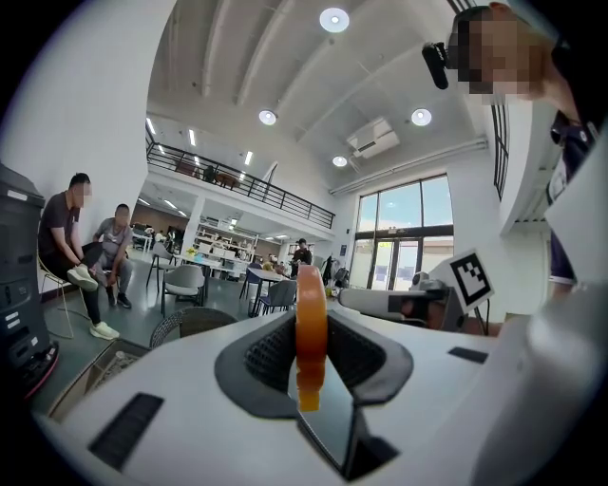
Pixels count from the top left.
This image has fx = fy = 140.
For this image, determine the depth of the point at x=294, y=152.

5.69 m.

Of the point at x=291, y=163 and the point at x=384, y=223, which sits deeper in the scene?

The point at x=291, y=163.

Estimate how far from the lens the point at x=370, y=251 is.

4.96 m.

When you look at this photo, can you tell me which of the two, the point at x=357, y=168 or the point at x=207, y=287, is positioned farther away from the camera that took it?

The point at x=357, y=168.

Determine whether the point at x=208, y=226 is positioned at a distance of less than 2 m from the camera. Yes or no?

No.

